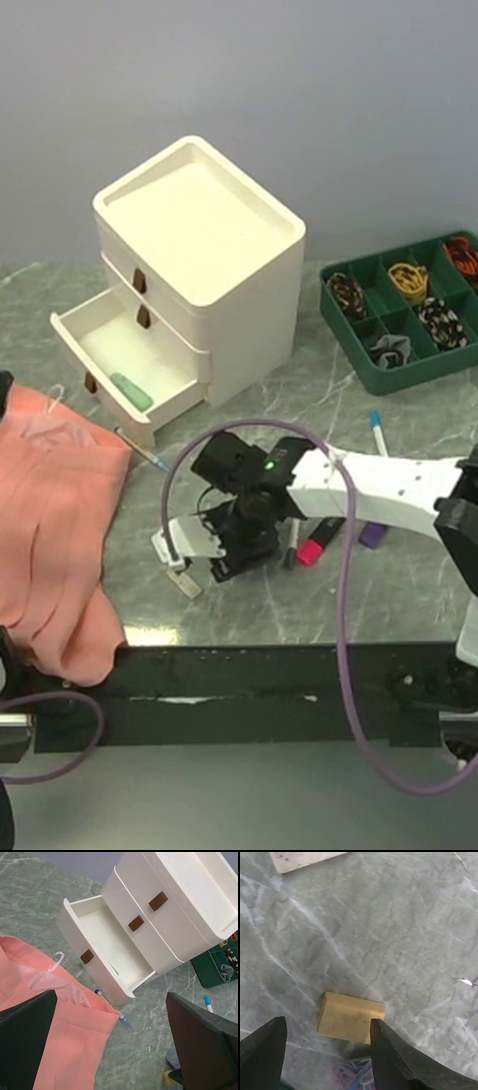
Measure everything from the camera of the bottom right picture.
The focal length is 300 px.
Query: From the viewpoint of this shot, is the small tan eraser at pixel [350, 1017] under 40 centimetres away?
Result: Yes.
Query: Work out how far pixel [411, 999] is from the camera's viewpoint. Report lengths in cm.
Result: 17.1 centimetres.
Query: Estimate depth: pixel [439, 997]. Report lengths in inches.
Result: 6.8 inches.
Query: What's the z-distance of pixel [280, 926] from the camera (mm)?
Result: 144 millimetres.
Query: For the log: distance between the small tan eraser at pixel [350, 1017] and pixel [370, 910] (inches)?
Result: 2.2 inches.
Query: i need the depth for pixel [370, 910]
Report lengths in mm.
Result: 147 millimetres.
